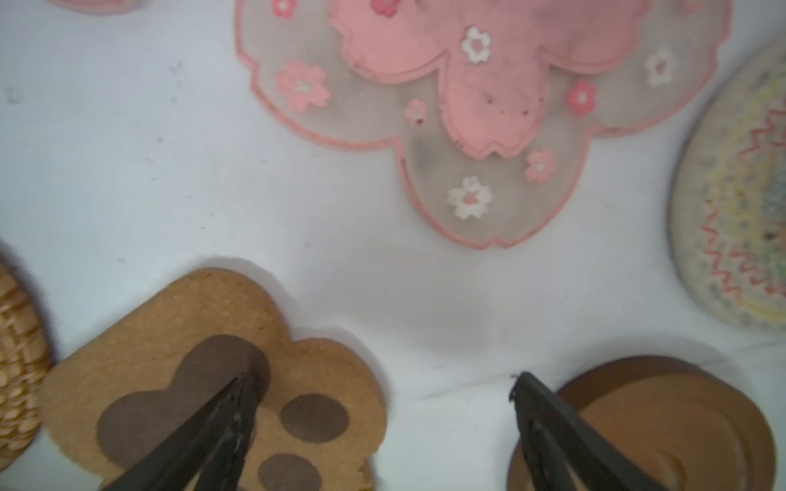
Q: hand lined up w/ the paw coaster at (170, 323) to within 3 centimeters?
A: no
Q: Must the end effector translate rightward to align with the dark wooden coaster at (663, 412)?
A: yes
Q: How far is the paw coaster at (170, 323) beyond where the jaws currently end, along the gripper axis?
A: about 9 millimeters
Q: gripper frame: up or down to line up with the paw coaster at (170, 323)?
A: up
